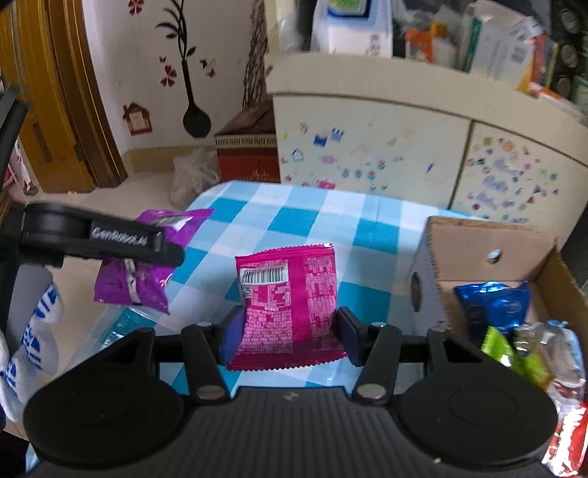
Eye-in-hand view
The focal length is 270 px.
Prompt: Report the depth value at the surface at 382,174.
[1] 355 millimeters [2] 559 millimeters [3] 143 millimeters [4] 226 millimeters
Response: 1

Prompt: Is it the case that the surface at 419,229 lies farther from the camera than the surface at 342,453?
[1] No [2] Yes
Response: 2

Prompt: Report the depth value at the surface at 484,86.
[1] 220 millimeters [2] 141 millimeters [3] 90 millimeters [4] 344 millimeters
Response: 1

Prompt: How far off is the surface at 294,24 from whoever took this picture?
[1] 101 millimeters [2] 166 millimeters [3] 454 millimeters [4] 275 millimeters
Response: 4

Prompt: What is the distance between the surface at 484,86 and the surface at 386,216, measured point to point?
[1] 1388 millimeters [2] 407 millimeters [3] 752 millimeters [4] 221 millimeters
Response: 4

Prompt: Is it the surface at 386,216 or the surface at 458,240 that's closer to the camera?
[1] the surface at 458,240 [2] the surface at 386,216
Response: 1

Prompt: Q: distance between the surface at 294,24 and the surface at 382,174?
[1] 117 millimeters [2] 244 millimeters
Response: 2

